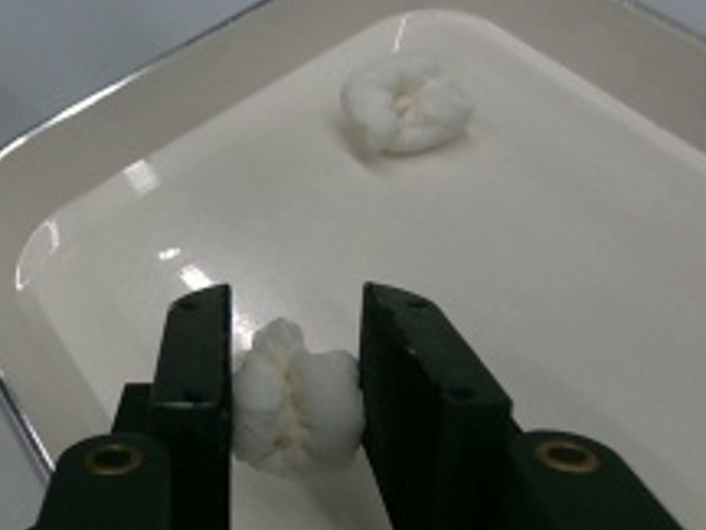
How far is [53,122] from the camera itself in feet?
0.481

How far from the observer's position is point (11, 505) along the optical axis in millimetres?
118

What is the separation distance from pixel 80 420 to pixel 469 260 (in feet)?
0.267

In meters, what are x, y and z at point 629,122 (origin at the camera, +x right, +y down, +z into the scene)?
(0.059, -0.031, 0.167)

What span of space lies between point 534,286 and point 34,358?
9.8cm

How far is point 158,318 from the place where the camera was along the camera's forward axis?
138mm

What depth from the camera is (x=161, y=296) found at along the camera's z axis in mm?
141

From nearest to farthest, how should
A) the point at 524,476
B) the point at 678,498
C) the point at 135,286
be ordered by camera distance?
the point at 524,476 → the point at 678,498 → the point at 135,286

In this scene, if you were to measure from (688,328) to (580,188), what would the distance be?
0.036 m

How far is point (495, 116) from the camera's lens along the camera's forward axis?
16.9 cm

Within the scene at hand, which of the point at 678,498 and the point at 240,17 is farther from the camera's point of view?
the point at 240,17

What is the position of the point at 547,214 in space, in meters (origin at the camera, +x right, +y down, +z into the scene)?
(0.038, -0.010, 0.153)

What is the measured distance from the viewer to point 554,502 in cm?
6.2

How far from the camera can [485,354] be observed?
13.4cm

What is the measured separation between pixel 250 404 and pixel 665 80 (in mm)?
120

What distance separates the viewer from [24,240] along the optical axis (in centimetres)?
14.7

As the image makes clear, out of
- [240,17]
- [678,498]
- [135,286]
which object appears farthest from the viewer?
[240,17]

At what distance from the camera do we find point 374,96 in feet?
0.508

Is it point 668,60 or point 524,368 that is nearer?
point 524,368

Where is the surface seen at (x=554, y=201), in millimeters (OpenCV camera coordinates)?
(40, -13, 155)

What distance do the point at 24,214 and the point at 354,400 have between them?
0.306 ft

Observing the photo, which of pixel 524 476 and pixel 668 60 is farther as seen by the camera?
pixel 668 60

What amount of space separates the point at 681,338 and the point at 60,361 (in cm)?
11.5
